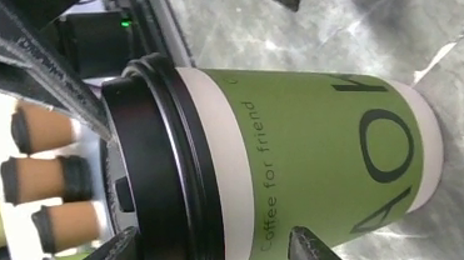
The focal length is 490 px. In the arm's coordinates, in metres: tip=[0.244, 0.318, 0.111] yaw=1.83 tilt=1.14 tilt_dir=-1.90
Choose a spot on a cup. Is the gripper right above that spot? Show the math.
Cup: pixel (302, 178)
Going straight down, the gripper lands at: (343, 205)
Error right in the picture ≈ 0.003 m
Error up in the picture ≈ 0.014 m
Picture right, in the arm's axes = (cos(yaw), sin(yaw)) = (cos(1.83), sin(1.83)) = (-0.256, 0.967)
Picture up, in the arm's axes = (-sin(yaw), cos(yaw)) = (-0.967, -0.256)
Move = error right × picture right + error up × picture up = 0.003 × (-0.256, 0.967) + 0.014 × (-0.967, -0.256) = (-0.014, -0.001) m
New position = tip + move = (0.244, 0.318) + (-0.014, -0.001) = (0.230, 0.317) m
Distance to move = √((-0.014)² + (-0.001)²) = 0.014 m
Lined up (within 0.02 m)? 0.014 < 0.02, so yes
